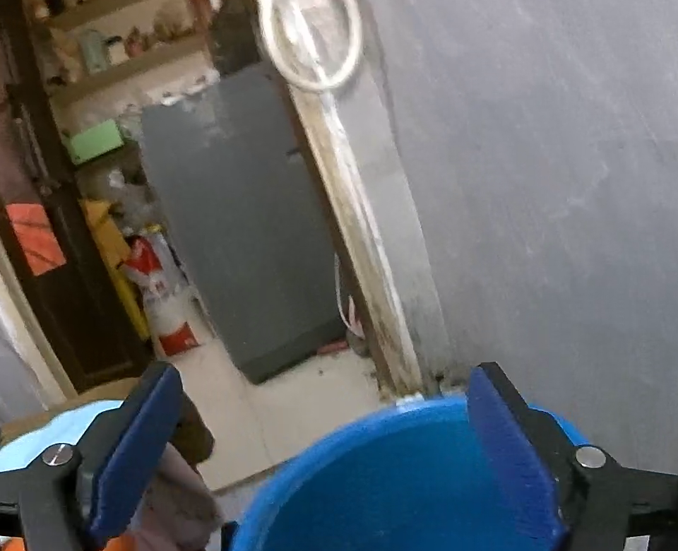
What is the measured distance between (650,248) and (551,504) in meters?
0.44

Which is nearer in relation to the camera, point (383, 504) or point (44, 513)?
point (44, 513)

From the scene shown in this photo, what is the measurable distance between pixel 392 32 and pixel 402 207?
1.163 ft

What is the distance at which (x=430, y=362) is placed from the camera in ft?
3.31

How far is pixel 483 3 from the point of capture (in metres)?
0.44

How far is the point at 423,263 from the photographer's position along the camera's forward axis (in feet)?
3.03

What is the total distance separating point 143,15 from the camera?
167.8cm

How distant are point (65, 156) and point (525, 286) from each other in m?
1.68

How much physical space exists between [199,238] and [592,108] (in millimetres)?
995

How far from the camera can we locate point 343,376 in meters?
1.20

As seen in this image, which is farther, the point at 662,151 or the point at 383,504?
the point at 383,504

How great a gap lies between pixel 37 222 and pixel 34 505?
1.64 m

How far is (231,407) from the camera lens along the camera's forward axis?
4.074ft

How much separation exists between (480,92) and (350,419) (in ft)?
2.62

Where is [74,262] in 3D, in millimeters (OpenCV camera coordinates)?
(-978, -36, 1398)

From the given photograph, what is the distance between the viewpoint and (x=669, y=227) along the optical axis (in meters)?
0.35

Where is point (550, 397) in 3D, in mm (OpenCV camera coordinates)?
(369, 216, 674)

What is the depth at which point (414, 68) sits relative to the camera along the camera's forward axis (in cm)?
64.9

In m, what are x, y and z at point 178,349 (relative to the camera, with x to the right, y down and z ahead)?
(-0.646, 0.305, 1.659)

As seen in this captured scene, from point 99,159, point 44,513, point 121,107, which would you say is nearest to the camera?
point 44,513

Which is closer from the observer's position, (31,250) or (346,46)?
(346,46)

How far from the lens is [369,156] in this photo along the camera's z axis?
2.729ft

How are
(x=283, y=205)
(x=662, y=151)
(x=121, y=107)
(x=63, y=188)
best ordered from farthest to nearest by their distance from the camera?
1. (x=121, y=107)
2. (x=63, y=188)
3. (x=283, y=205)
4. (x=662, y=151)
